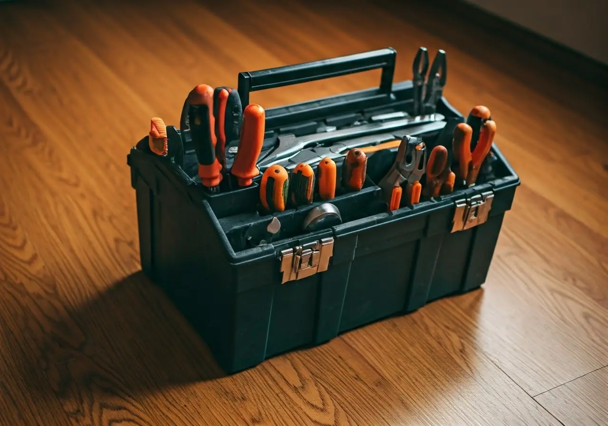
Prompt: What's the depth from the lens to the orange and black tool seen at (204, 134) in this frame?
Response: 49.5 inches

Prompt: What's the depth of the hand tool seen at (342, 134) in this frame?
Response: 56.1 inches

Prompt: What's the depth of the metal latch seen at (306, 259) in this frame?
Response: 50.9 inches

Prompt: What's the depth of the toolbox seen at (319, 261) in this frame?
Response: 51.4 inches

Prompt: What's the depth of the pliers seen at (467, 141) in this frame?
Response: 53.6 inches

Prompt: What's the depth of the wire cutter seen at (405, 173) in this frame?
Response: 53.0 inches

